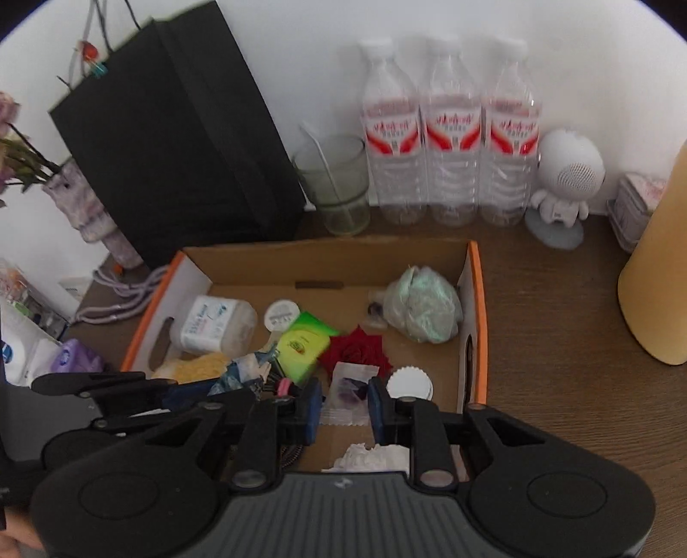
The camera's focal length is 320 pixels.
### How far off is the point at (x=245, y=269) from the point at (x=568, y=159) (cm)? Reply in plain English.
37.3 centimetres or so.

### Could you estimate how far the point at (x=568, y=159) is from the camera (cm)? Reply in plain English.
Maybe 23.4 centimetres.

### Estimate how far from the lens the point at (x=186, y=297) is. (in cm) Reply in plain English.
It's roughly 35.6 centimetres from the lens.

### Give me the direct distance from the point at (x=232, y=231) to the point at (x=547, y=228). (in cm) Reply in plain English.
approx 37.7 centimetres

